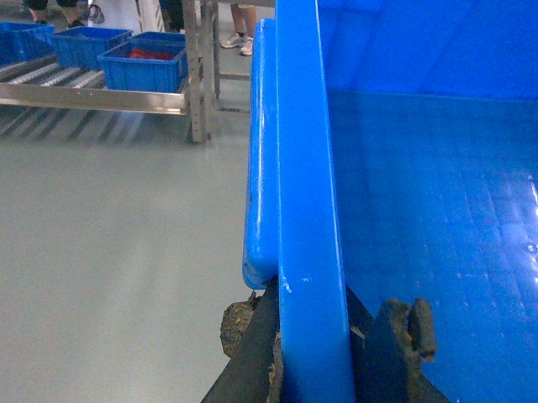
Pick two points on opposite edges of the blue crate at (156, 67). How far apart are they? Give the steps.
Physical size: about 37.4 cm
Edge pixels: (101, 64), (187, 69)
Size in pixels = sqrt((187 - 101)^2 + (69 - 64)^2) = 86 px
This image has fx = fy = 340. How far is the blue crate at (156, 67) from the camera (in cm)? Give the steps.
Depth = focal length * physical size / size in pixels = 340 * 37.4 / 86 = 147.9 cm
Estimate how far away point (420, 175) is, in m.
0.281
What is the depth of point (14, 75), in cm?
169.9
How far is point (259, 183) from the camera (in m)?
0.091
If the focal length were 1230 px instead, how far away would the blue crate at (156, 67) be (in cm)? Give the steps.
Depth = focal length * physical size / size in pixels = 1230 * 37.4 / 86 = 534.9 cm
